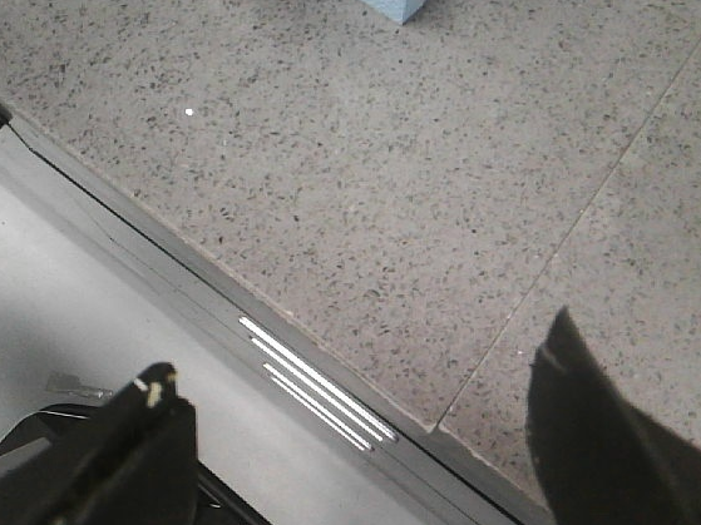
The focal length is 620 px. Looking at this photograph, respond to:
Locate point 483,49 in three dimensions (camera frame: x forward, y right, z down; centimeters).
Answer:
(31.4, 6.8, -10.9)

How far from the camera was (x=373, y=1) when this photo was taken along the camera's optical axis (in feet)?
1.03

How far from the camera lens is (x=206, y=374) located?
115.2 centimetres

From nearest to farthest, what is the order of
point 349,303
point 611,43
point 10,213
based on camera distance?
point 349,303
point 611,43
point 10,213

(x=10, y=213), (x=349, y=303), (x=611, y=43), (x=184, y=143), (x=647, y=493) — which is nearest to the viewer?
(x=647, y=493)

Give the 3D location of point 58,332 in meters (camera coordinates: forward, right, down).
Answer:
(1.174, -0.551, 0.132)

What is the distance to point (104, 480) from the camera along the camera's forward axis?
82 mm

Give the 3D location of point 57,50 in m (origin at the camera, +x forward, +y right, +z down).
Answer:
(0.301, -0.145, -0.105)

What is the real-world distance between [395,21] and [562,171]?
0.376 feet

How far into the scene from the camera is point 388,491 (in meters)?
1.08

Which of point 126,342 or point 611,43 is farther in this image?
point 126,342

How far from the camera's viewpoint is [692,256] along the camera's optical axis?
283mm

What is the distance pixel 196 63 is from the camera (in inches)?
11.93

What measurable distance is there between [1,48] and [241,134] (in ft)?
0.42

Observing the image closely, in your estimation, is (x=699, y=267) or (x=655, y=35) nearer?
(x=699, y=267)

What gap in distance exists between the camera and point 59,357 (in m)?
1.16

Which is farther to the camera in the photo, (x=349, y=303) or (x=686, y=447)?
(x=349, y=303)

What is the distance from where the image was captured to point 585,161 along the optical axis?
29.6cm

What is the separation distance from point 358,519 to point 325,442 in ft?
0.44

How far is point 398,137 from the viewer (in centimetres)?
29.6

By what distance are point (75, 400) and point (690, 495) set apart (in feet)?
3.98

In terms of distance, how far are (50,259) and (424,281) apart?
113.3cm

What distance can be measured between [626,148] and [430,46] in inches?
4.27
